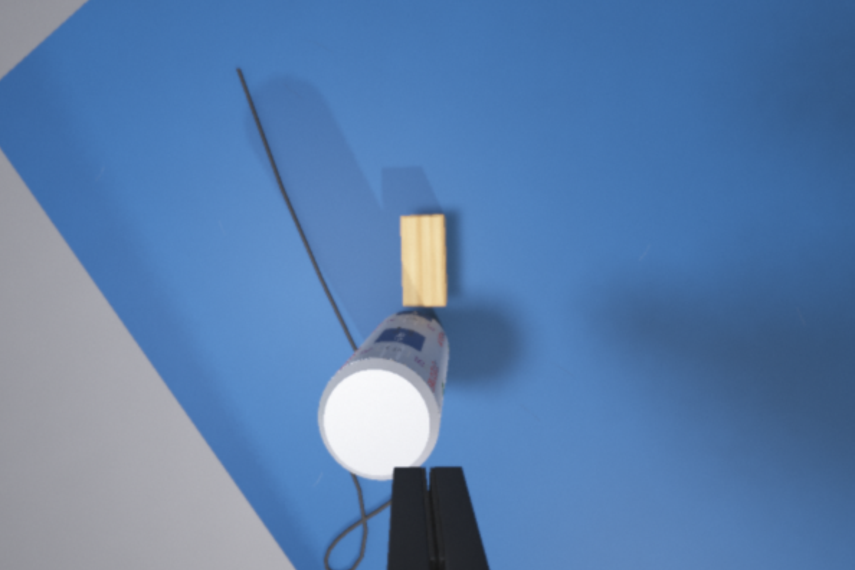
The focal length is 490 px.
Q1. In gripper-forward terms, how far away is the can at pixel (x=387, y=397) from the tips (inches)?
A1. That'd be 3.3 inches.

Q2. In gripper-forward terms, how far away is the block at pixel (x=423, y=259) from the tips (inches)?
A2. That'd be 7.7 inches.

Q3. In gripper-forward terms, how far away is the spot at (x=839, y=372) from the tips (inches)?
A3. That'd be 6.6 inches.

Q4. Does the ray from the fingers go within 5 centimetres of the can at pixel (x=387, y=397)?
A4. Yes

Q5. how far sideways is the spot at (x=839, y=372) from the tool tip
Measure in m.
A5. I'd say 0.274 metres to the right.

